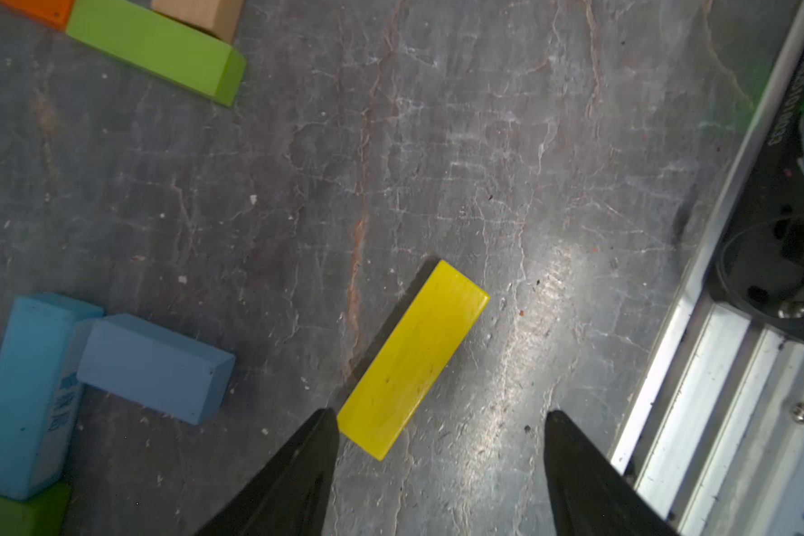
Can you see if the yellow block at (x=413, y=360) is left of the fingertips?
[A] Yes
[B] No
A
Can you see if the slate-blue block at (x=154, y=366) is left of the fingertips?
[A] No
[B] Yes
B
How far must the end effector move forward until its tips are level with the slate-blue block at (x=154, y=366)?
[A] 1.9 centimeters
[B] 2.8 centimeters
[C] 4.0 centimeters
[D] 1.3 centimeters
C
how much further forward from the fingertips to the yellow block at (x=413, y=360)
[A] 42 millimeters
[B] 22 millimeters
A
